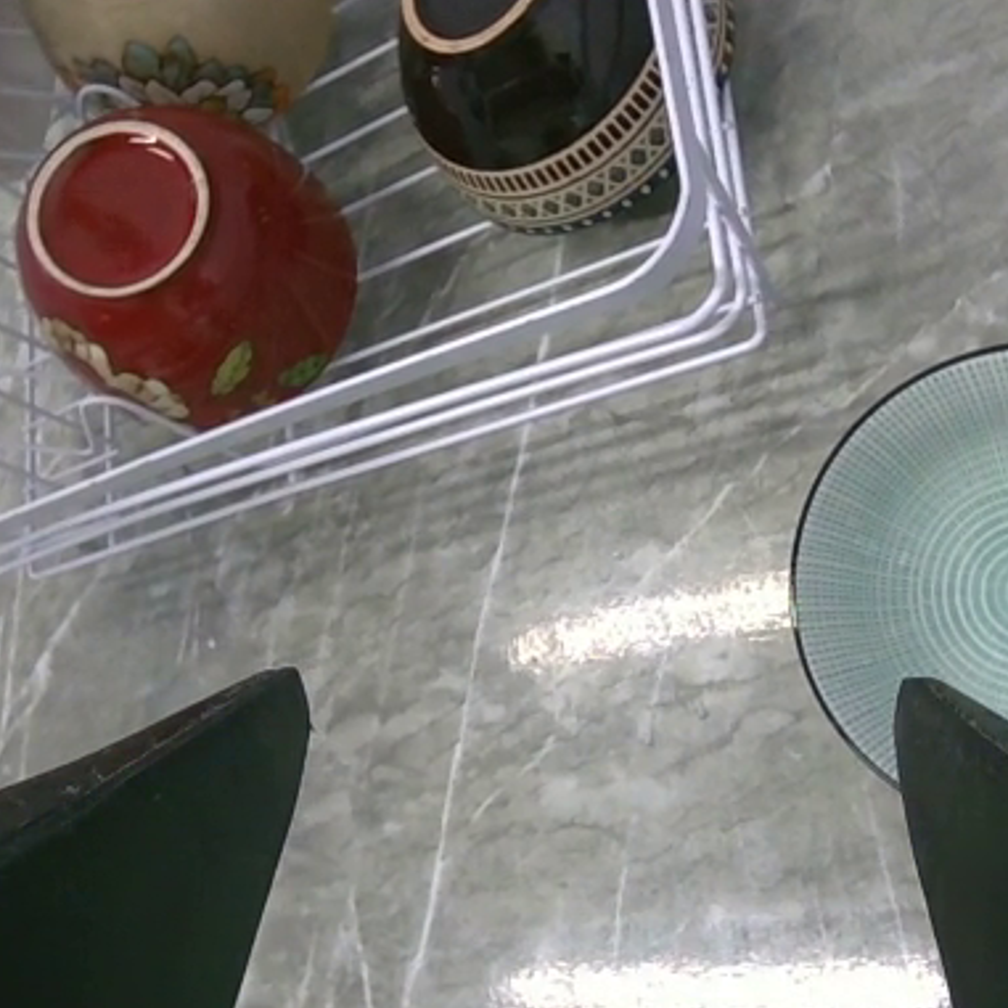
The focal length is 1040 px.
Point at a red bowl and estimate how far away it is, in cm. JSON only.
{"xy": [183, 255], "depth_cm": 32.4}
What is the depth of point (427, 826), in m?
0.38
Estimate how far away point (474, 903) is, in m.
0.37
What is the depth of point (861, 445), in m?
0.26
